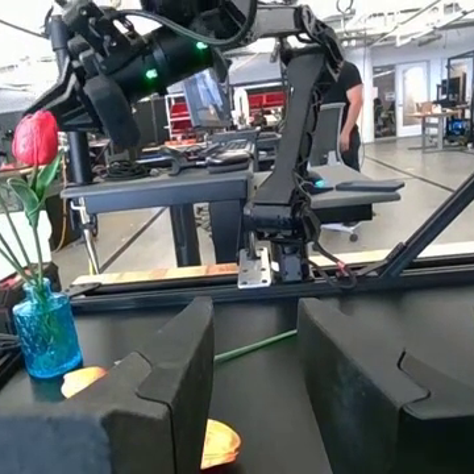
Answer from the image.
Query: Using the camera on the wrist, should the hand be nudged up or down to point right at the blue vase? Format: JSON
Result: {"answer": "down"}
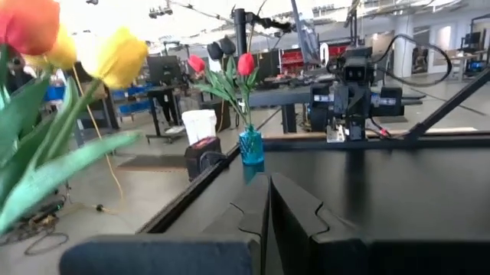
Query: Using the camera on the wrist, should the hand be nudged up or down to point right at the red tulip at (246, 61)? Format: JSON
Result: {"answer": "up"}
